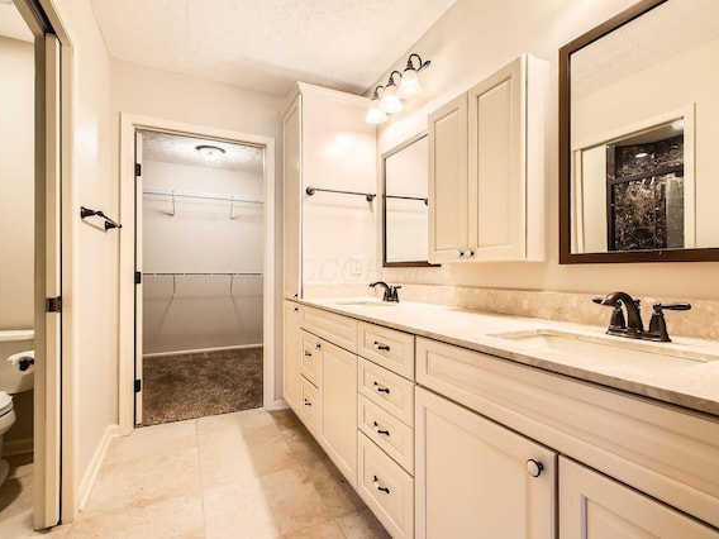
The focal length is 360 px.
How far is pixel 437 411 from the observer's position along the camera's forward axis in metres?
1.05

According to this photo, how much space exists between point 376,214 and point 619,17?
1.72 metres

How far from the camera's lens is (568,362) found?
69cm

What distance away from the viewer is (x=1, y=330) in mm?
2019

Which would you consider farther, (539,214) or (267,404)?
(267,404)

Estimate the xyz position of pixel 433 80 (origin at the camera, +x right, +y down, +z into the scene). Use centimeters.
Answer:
(43, -107, 205)

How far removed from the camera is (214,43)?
2.26 meters

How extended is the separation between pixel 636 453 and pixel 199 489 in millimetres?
1879

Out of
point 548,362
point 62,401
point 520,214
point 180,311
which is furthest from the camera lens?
point 180,311

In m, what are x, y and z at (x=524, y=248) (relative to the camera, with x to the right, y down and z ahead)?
(0.62, -0.08, 1.33)

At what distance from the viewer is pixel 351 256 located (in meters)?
2.60

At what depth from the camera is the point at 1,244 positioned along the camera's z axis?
2.08 meters

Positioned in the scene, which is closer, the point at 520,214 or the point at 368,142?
the point at 520,214

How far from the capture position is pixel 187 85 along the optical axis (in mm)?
2649

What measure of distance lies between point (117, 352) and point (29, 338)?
54 centimetres

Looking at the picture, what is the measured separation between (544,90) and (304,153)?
1567 millimetres

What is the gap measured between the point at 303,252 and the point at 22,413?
1.82m

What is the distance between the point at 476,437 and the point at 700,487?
46 centimetres

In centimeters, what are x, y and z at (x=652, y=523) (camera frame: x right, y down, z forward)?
(46, 40, 55)

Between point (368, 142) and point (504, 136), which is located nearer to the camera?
point (504, 136)

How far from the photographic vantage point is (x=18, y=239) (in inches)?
83.1

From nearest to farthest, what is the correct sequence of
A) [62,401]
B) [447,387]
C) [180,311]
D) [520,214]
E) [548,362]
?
1. [548,362]
2. [447,387]
3. [520,214]
4. [62,401]
5. [180,311]

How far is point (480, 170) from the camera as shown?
152 centimetres
